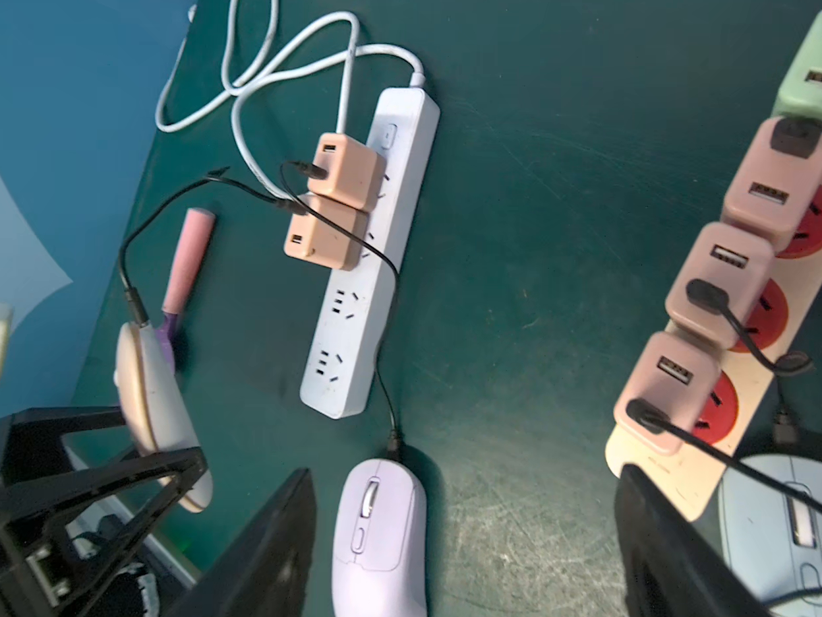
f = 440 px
> How far must the end effector move forward until its tips are level with the white power strip at (356, 297)? Answer in cm. Roughly is fine. Format: JSON
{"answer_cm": 21}
> The gripper needs to line up with the white power strip at (356, 297); what side-to-side move does that take? Answer in cm. Roughly is fine. Format: JSON Count right as positive.
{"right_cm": -8}
